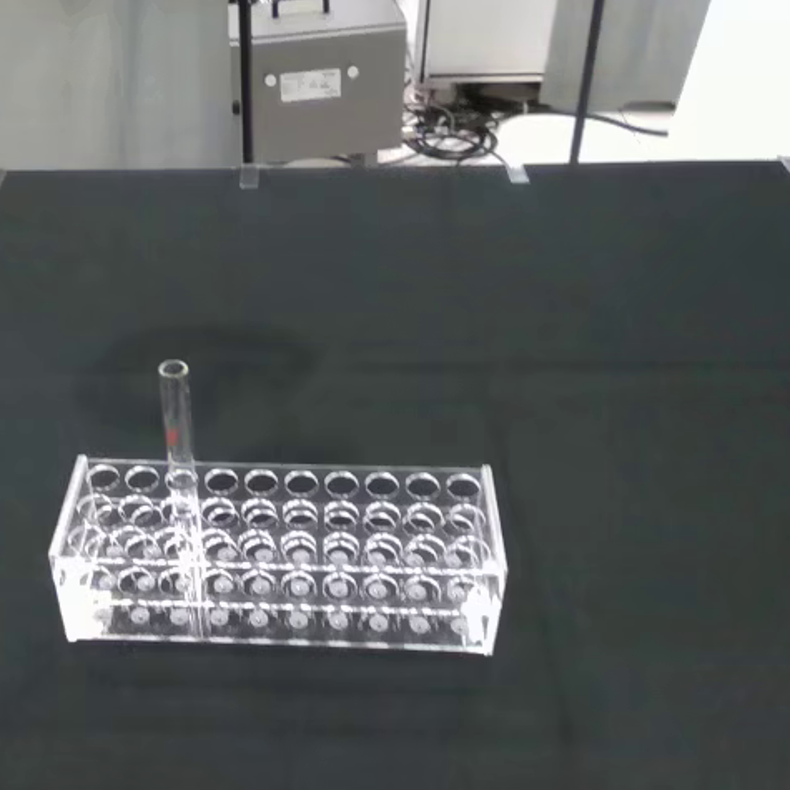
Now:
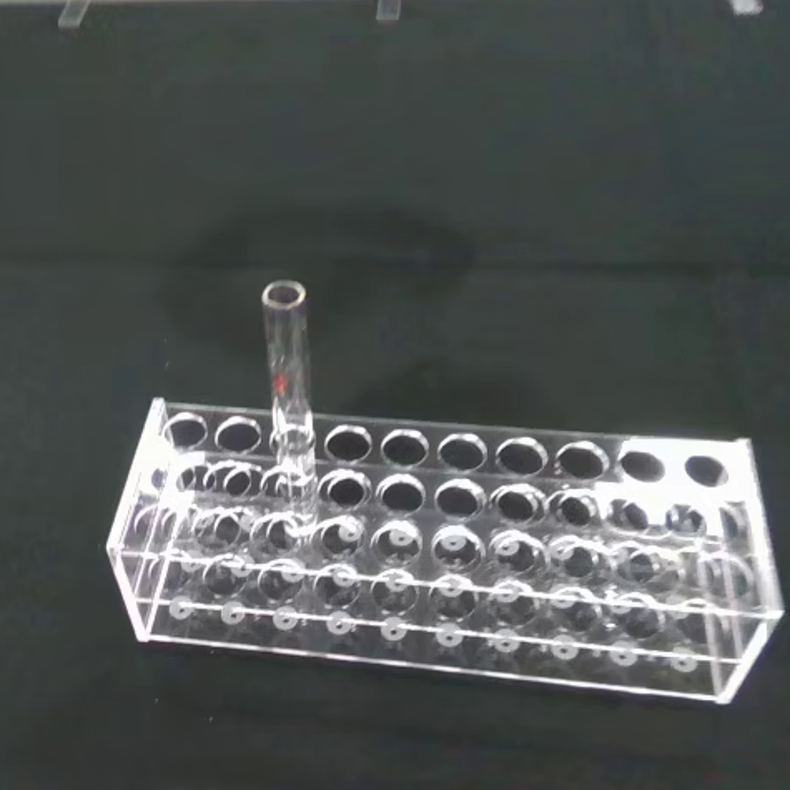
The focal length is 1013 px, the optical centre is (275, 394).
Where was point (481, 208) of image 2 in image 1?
[321, 324]
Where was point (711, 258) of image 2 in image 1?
[486, 357]
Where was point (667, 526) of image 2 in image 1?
[442, 528]
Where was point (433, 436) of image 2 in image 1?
[281, 474]
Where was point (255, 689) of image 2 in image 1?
[158, 665]
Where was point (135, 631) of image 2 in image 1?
[66, 632]
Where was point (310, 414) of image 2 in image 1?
[193, 462]
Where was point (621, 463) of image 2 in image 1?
[408, 486]
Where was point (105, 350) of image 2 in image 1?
[32, 434]
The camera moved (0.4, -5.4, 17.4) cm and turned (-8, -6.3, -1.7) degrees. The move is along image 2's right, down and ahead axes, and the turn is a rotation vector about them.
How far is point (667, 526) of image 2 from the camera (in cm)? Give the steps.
In image 1: (442, 528)
Lens distortion: small
Without the rotation = (442, 528) rotated by (8, 6.3, 1.7) degrees = (555, 394)
Parallax in y = 394 - 526 = -132 px
Pixels from centre = 394 - 394 = 0 px
Depth = (focal length · move down - pixels from centre · move ahead) / parallax = (1013 · (-5.4) - 0 · 17.4) / (-132) = (-5470.2 - 0) / (-132) = -5470.2 / (-132) = 41.4 cm
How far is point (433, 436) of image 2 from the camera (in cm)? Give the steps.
In image 1: (281, 474)
Lens distortion: small
Without the rotation = (281, 474) rotated by (8, 6.3, 1.7) degrees = (393, 334)
Parallax in y = 334 - 436 = -102 px
Pixels from centre = 334 - 394 = -60 px
Depth = (focal length · move down - pixels from centre · move ahead) / parallax = (1013 · (-5.4) - (-60) · 17.4) / (-102) = (-5470.2 - (-1044)) / (-102) = -4426.2 / (-102) = 43.4 cm
